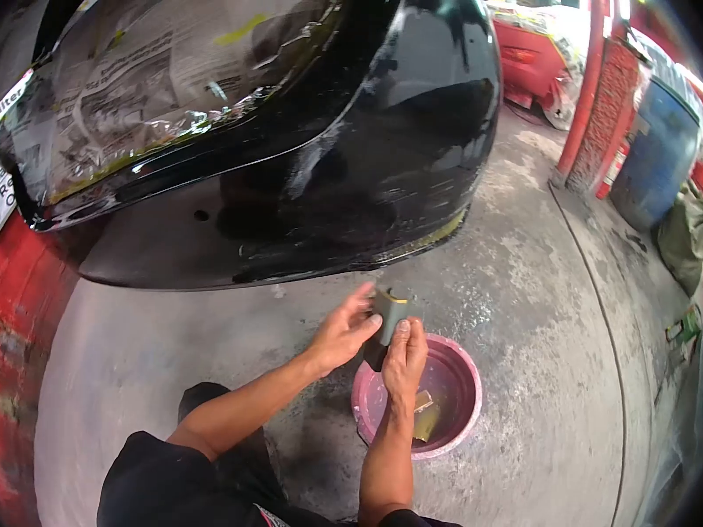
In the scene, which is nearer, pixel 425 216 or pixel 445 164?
pixel 445 164

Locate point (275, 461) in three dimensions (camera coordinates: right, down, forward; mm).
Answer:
(-205, 564, 591)

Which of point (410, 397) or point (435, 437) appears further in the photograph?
point (435, 437)

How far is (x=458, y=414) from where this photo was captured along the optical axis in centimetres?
50.3

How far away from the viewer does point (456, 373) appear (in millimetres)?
558

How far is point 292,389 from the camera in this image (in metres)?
0.316

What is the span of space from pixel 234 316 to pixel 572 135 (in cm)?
183.7

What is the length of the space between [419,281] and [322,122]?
72.4 centimetres

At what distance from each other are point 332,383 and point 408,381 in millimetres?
453

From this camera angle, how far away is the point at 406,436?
1.105 ft

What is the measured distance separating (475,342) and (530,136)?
182.1 cm

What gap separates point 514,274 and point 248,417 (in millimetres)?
994

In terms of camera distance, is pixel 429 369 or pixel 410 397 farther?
pixel 429 369

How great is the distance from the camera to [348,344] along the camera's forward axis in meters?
0.329

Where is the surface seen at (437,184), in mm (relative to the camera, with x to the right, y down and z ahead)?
(129, -117, 374)

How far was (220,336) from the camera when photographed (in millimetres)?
825

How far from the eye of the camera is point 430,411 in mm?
538

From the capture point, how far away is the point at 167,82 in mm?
245

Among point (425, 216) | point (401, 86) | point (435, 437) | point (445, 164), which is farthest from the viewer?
point (435, 437)

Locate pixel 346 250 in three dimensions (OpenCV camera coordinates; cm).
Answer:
(-0.8, -2.3, 46.8)

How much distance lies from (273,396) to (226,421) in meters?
0.073

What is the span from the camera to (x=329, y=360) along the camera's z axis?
325mm

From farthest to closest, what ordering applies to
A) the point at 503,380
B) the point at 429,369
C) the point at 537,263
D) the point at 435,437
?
the point at 537,263, the point at 503,380, the point at 429,369, the point at 435,437
